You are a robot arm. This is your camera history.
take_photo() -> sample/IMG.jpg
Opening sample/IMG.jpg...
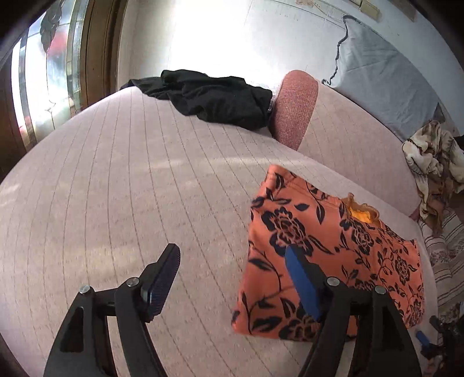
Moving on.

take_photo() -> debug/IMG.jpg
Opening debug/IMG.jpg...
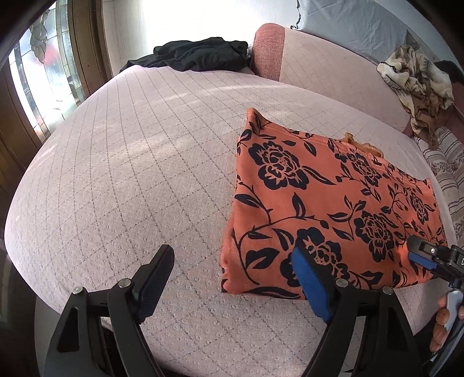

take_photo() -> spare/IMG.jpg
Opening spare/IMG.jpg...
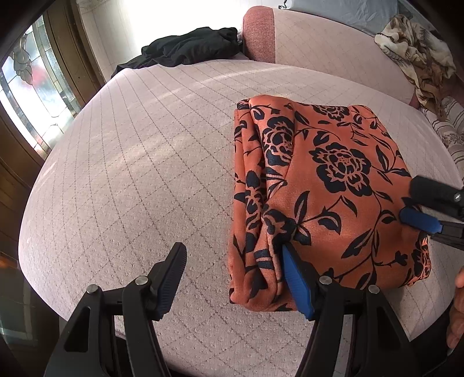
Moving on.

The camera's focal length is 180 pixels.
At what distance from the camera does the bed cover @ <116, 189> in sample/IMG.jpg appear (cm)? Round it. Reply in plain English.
The camera sees the bed cover @ <116, 189> in sample/IMG.jpg at a depth of 21 centimetres.

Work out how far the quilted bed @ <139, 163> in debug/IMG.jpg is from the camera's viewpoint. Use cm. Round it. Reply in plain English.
The picture puts the quilted bed @ <139, 163> in debug/IMG.jpg at a depth of 21 centimetres.

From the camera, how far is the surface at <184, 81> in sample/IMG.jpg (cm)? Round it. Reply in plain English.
The camera sees the surface at <184, 81> in sample/IMG.jpg at a depth of 40 centimetres.

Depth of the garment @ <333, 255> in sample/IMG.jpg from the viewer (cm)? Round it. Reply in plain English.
The distance between the lens and the garment @ <333, 255> in sample/IMG.jpg is 20 centimetres.

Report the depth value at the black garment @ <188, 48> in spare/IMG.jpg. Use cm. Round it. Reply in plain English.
From where the picture was taken, the black garment @ <188, 48> in spare/IMG.jpg is about 34 centimetres away.

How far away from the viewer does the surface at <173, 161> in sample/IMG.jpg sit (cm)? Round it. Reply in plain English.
The surface at <173, 161> in sample/IMG.jpg is at a depth of 27 centimetres.

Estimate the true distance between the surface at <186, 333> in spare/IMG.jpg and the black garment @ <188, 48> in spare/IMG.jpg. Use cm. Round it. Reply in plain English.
The segment joining the surface at <186, 333> in spare/IMG.jpg and the black garment @ <188, 48> in spare/IMG.jpg has a length of 57 centimetres.

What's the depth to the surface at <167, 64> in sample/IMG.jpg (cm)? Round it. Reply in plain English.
From the lens, the surface at <167, 64> in sample/IMG.jpg is about 67 centimetres away.

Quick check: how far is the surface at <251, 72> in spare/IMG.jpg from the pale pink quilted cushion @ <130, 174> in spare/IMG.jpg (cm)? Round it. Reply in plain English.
The vector from the surface at <251, 72> in spare/IMG.jpg to the pale pink quilted cushion @ <130, 174> in spare/IMG.jpg has a length of 35 centimetres.

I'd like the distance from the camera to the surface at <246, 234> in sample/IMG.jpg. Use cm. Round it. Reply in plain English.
The camera sees the surface at <246, 234> in sample/IMG.jpg at a depth of 22 centimetres.

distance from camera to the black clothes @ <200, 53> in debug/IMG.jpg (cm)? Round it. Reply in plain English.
The black clothes @ <200, 53> in debug/IMG.jpg appears at a camera distance of 38 centimetres.

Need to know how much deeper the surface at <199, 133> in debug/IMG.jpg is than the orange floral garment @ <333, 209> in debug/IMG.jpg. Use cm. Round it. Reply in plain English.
The additional distance from the camera to the surface at <199, 133> in debug/IMG.jpg, beyond the orange floral garment @ <333, 209> in debug/IMG.jpg, is 8 centimetres.

